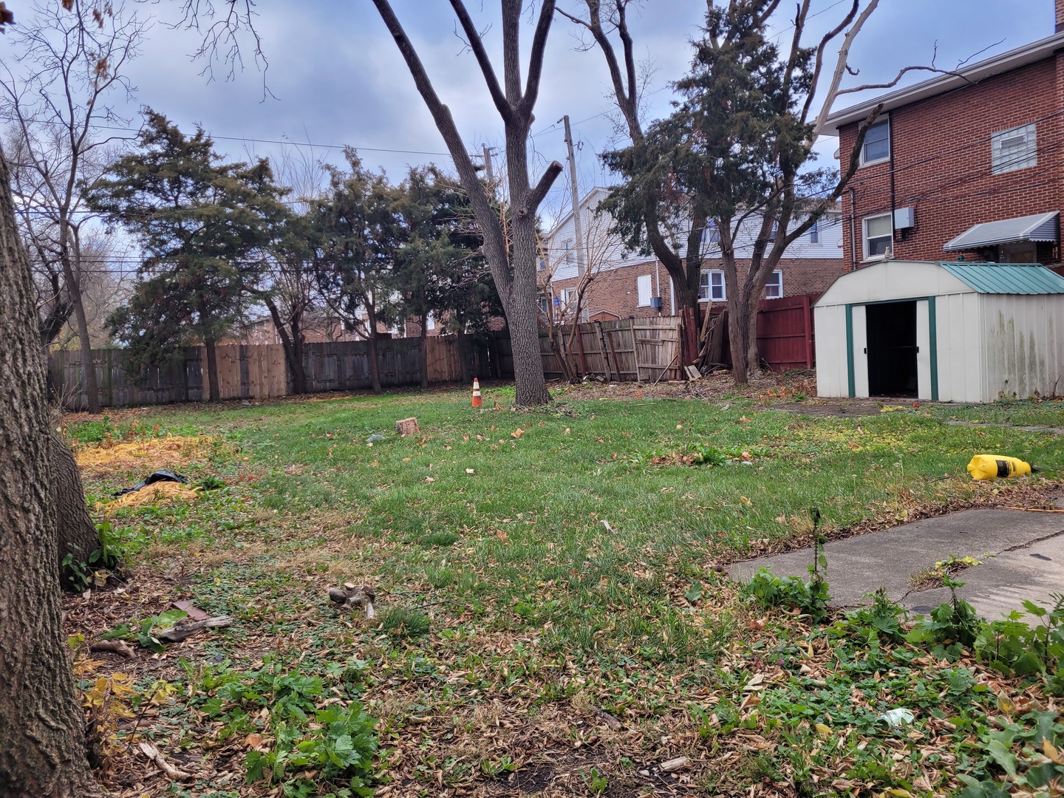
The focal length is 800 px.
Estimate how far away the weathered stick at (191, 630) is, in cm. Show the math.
Endpoints: (156, 638), (231, 619)
Actual size ≈ 32.6 cm
Size in the image = √((231 − 156)² + (638 − 619)²) = 77 px
Depth = focal length × actual size / size in the image = 800 × 32.6 / 77 = 338.7 cm
